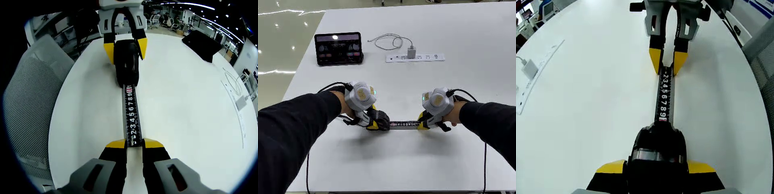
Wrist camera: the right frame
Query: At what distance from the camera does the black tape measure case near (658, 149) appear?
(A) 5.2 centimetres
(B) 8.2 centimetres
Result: B
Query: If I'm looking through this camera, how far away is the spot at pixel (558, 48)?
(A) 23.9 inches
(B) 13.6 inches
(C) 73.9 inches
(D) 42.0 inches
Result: B
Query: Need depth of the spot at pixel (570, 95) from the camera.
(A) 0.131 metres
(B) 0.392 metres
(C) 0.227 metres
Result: C
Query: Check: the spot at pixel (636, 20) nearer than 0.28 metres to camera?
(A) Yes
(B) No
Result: B
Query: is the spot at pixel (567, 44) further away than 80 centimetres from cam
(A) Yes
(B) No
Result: B
